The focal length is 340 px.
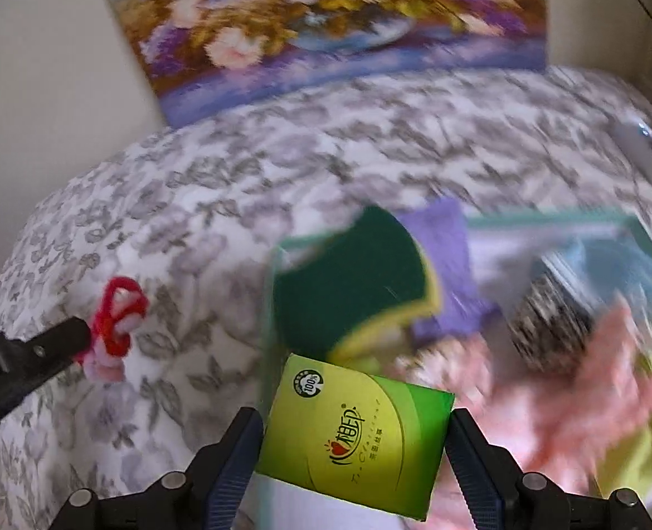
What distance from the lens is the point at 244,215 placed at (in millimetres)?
328

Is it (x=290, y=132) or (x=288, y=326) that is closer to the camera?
(x=288, y=326)

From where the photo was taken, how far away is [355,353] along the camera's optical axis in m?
0.192

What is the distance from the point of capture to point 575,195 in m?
0.251

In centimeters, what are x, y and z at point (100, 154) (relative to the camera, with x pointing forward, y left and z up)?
(57.3, 46.4, 24.9)

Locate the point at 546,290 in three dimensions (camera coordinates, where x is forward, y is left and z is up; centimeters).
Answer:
(16.4, -12.4, -1.0)

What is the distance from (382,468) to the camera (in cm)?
9.5

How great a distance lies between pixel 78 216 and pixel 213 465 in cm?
57.8

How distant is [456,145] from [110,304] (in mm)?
322

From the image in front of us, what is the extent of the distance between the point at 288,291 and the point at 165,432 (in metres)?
0.151

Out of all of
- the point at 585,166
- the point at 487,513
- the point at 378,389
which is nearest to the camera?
the point at 487,513

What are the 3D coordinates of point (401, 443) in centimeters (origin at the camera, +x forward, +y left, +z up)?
(9.7, -2.4, -5.7)

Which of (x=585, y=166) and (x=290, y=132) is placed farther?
(x=290, y=132)

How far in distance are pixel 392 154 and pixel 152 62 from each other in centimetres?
40.7

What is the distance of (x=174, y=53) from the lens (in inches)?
16.19

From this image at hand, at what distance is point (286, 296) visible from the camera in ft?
0.720

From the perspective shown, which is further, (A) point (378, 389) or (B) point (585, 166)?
(B) point (585, 166)

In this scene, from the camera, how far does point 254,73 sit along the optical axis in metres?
0.444

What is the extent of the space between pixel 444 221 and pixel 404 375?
0.113m

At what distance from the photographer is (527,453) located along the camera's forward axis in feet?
0.450

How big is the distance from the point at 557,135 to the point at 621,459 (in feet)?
1.083

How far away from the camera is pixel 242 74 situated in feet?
1.461

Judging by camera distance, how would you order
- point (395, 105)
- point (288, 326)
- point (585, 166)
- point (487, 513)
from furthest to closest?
point (395, 105), point (585, 166), point (288, 326), point (487, 513)
